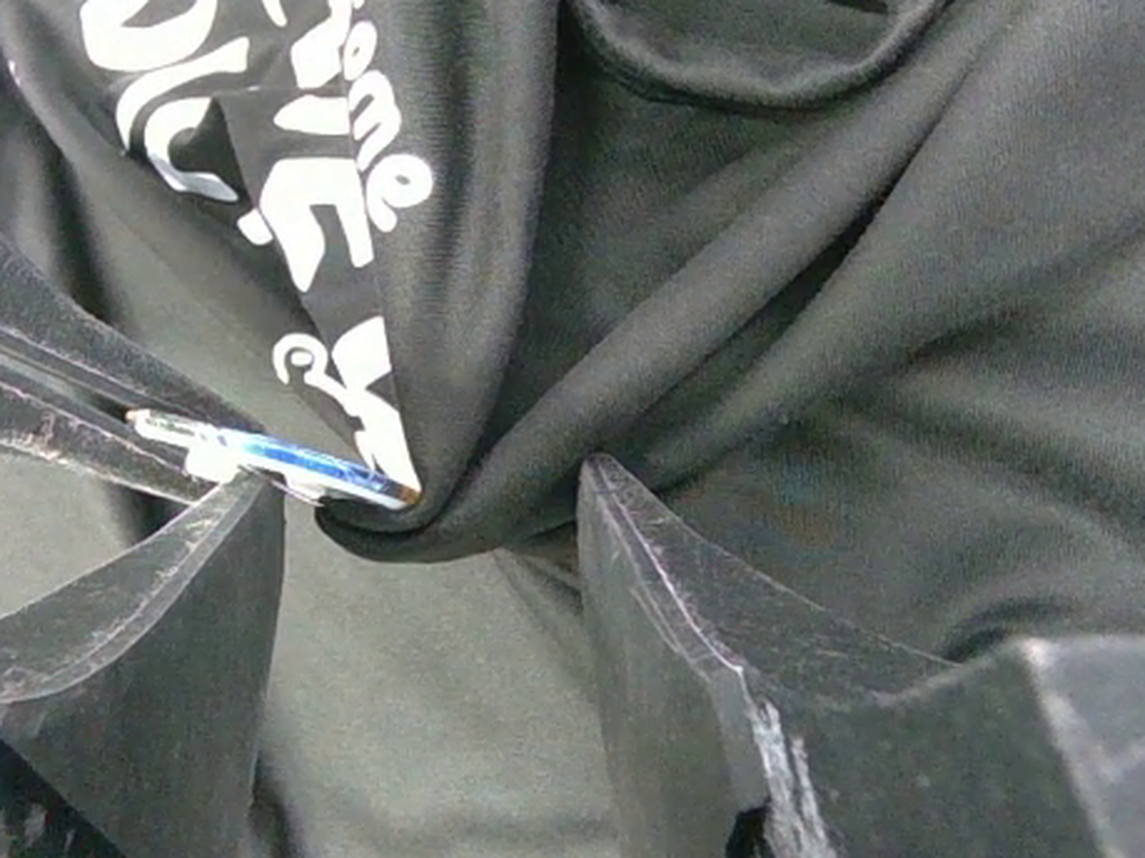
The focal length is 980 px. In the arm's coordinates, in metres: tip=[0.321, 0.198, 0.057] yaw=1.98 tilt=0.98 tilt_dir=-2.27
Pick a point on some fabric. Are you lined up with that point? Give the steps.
Fabric: pixel (749, 120)
Spot straight below the gripper: (431, 478)
Gap right in the picture: about 0.037 m
Gap up in the picture: about 0.056 m
Picture right, in the arm's axes = (cos(yaw), sin(yaw)) = (cos(1.98), sin(1.98)) = (-0.398, 0.917)
Picture up, in the arm's axes = (-sin(yaw), cos(yaw)) = (-0.917, -0.398)
Move = gap right * picture right + gap up * picture up = 0.037 * (-0.398, 0.917) + 0.056 * (-0.917, -0.398) = (-0.066, 0.012) m
Goal = tip + move = (0.321, 0.198) + (-0.066, 0.012) = (0.255, 0.210) m
Length of the move = sqrt((-0.066)^2 + 0.012^2) = 0.067 m
Lined up (within 0.02 m)? 0.067 >= 0.02, so no
